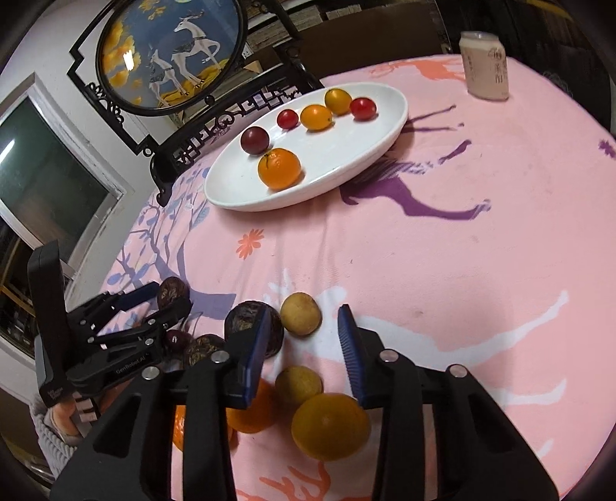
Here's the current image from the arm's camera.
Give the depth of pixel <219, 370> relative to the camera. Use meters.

Approximately 0.070 meters.

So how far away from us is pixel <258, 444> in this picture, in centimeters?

Approximately 11.0 centimeters.

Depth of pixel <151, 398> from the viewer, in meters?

Approximately 0.052 meters.

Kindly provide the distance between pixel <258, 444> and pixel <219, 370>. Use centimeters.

Approximately 8.9 centimeters.

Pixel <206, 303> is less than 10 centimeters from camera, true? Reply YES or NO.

NO.

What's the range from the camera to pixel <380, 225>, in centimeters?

Approximately 16.4 centimeters.

